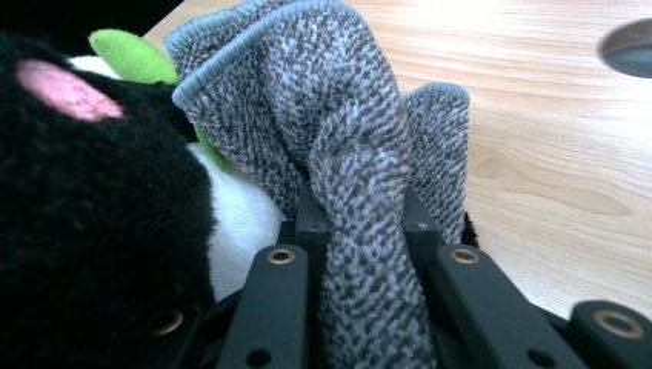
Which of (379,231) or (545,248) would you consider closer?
(379,231)

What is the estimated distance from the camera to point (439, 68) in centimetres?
22.8

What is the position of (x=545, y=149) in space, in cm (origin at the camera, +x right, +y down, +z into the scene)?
(11.1, -1.7, 16.8)

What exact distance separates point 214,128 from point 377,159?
0.045 meters

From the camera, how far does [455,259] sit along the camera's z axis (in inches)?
2.85

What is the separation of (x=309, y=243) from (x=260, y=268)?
1.3 cm

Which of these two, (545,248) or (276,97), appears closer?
(276,97)

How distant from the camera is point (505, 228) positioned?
0.154 m

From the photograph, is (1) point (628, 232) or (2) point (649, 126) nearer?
(1) point (628, 232)

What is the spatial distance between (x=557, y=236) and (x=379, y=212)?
0.376 feet

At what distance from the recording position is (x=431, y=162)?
0.385ft

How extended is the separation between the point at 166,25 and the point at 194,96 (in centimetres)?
46.7

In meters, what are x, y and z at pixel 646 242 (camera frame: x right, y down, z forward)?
(0.127, 0.023, 0.132)

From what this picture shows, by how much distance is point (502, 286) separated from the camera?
0.063 m

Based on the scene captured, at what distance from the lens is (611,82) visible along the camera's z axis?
176mm

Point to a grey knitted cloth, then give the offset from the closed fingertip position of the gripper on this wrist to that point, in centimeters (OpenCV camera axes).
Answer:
(346, 154), offset (-0.4, -1.4, -3.2)

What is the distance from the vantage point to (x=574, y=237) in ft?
0.464

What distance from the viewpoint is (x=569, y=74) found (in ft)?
0.616
